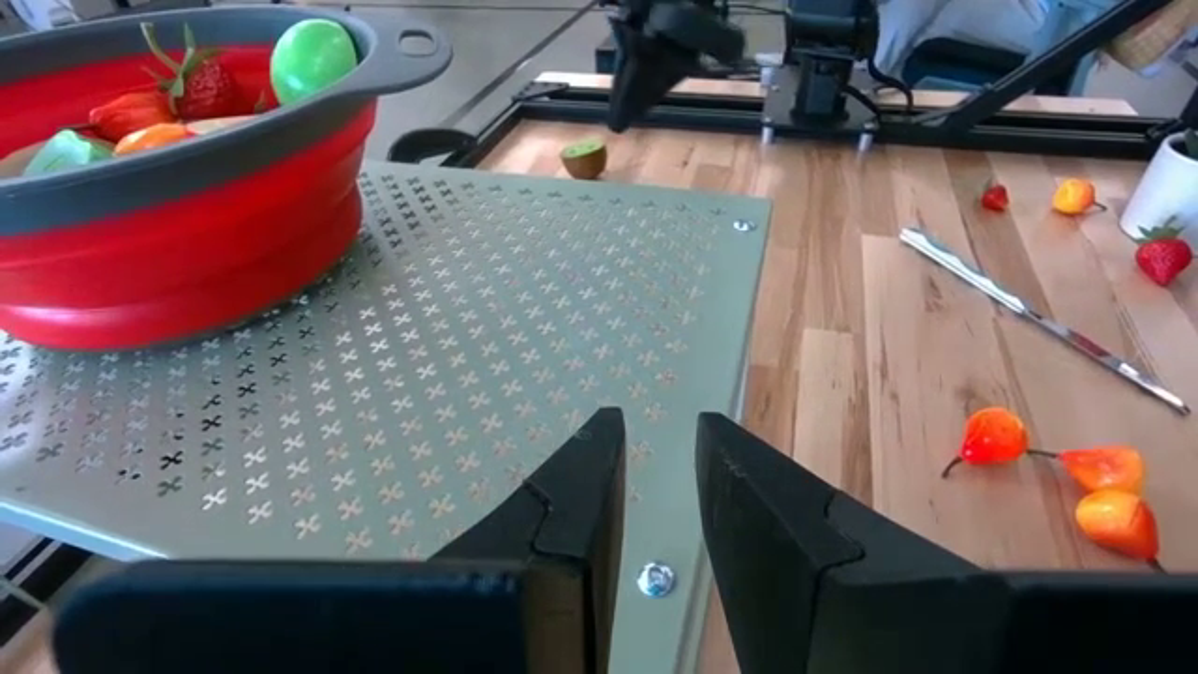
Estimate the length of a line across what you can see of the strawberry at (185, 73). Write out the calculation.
True size ≈ 3.0 cm
Edges: (162, 87), (217, 55)
Size in pixels = √((217 - 162)² + (87 - 55)²) = 64 px
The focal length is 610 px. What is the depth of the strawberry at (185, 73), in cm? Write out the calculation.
Distance from the camera = focal length × true size / size in pixels = 610 × 3.0 / 64 = 28.6 cm
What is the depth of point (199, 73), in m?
0.288
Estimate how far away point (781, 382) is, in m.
0.407
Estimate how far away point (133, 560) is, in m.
0.161
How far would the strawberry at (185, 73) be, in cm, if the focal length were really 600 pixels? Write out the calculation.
Distance from the camera = focal length × true size / size in pixels = 600 × 3.0 / 64 = 28.1 cm
